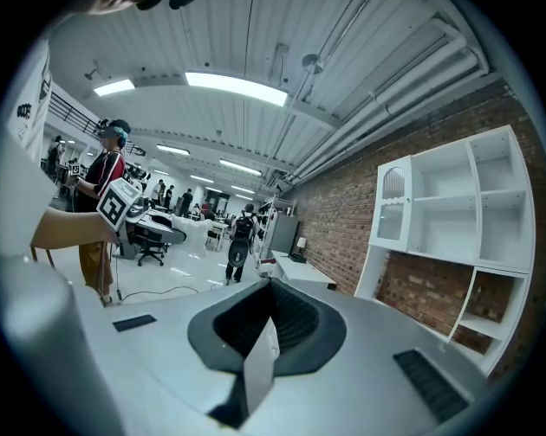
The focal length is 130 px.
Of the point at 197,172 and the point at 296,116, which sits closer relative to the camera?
the point at 296,116

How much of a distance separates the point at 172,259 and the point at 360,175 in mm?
3563

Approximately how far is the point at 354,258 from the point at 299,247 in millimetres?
1342

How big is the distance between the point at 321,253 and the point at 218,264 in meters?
2.226

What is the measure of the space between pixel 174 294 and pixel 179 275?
51.5cm

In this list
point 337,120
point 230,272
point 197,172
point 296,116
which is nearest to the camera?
point 337,120

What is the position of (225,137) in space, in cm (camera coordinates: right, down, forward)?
(-110.3, -189.4, 268.5)

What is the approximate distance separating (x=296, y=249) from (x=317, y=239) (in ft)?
2.310

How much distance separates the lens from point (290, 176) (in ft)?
10.519

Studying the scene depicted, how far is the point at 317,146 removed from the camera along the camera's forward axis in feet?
7.569

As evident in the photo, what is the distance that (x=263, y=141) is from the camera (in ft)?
8.534

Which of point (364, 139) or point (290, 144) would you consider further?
point (290, 144)

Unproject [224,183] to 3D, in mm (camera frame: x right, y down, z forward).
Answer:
(-1589, -1112, 4045)

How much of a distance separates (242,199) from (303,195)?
2157mm

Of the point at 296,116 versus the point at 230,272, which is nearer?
the point at 296,116

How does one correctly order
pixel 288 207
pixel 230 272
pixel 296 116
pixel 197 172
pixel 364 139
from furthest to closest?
pixel 197 172
pixel 288 207
pixel 230 272
pixel 296 116
pixel 364 139

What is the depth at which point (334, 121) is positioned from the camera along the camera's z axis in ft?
4.845

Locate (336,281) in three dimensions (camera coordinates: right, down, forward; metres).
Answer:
(0.784, 0.787, 1.439)

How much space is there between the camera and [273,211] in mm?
3215

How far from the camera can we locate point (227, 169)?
393.4cm

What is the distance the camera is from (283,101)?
1.145 meters

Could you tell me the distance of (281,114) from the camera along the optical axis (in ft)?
5.776

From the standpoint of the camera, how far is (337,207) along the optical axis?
1.828 metres
